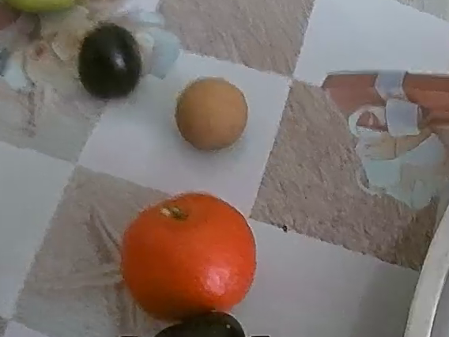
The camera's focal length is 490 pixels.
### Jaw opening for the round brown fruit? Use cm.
2.5 cm

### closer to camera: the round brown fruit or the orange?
the orange

